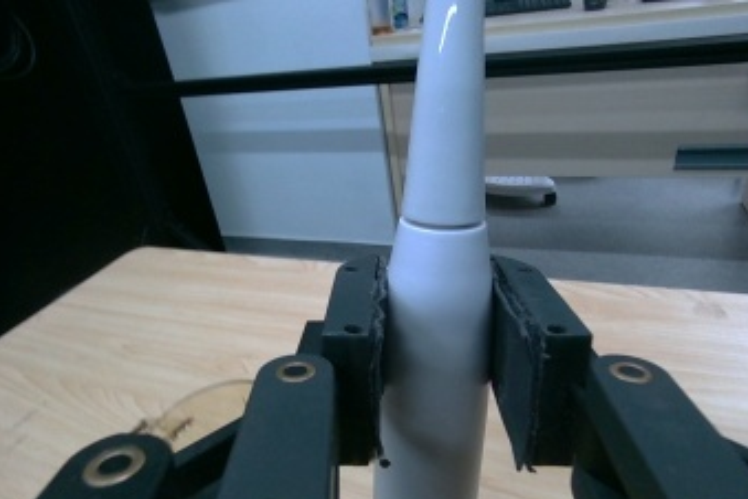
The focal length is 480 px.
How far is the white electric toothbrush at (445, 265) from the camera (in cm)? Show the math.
True size ≈ 1.8 cm
Edge pixels: (391, 262), (488, 268)
Size in the image = √((488 − 391)² + (268 − 262)²) = 97 px
Distance = focal length × true size ÷ size in the image = 480 × 1.8 ÷ 97 = 8.9 cm
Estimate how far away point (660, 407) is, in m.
0.062
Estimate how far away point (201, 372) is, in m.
0.431
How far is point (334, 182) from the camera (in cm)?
156.7
